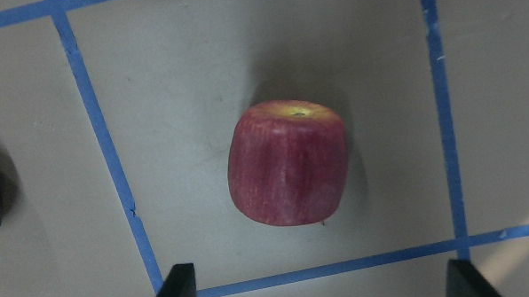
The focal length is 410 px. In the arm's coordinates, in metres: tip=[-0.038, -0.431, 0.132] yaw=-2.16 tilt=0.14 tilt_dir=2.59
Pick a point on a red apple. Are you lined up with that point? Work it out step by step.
Red apple: pixel (288, 147)
Going straight down, the gripper lands at: (308, 193)
Offset right in the picture ≈ -0.010 m
Offset up in the picture ≈ 0.027 m
Picture right, in the arm's axes = (cos(yaw), sin(yaw)) = (cos(-2.16), sin(-2.16)) = (-0.556, -0.831)
Picture up, in the arm's axes = (-sin(yaw), cos(yaw)) = (0.831, -0.556)
Move = offset right * picture right + offset up * picture up = -0.010 * (-0.556, -0.831) + 0.027 * (0.831, -0.556) = (0.028, -0.007) m
New position = tip + move = (-0.038, -0.431) + (0.028, -0.007) = (-0.010, -0.438) m
Distance to move = sqrt(0.028^2 + (-0.007)^2) = 0.029 m
Lined up (within 0.02 m)? 0.029 >= 0.02, so no
